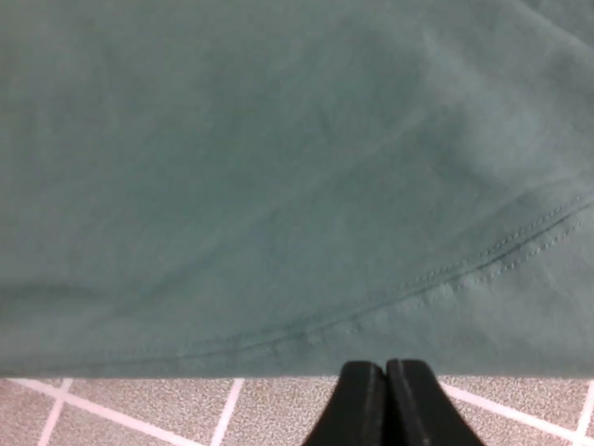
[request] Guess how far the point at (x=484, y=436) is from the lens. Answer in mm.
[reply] 211 millimetres or so.
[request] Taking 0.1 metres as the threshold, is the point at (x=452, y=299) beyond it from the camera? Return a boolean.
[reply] True
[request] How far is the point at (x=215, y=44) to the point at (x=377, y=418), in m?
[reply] The distance is about 0.166 metres.
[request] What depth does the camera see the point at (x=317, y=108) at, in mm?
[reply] Estimated at 225 millimetres.
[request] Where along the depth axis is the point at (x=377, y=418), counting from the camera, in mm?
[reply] I'd say 93 millimetres.
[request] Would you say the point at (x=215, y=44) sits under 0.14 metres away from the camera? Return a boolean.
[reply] False
